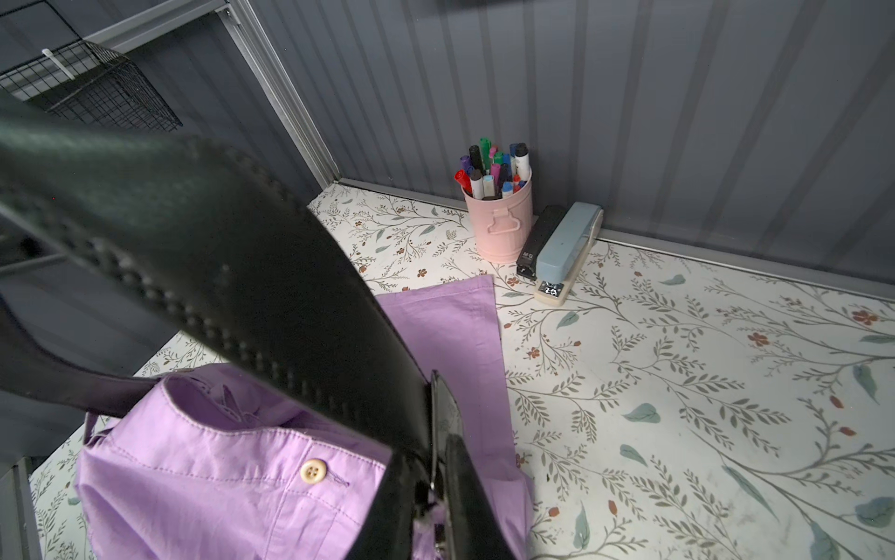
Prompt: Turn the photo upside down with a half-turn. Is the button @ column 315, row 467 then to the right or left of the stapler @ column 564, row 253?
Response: Right

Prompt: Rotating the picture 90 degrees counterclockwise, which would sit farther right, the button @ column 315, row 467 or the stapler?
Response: The button

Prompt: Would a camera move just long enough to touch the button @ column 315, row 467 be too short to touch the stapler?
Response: Yes

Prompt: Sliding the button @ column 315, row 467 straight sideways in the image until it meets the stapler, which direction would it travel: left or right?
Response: Right

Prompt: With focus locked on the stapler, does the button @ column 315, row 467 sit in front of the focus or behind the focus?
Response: In front of the focus

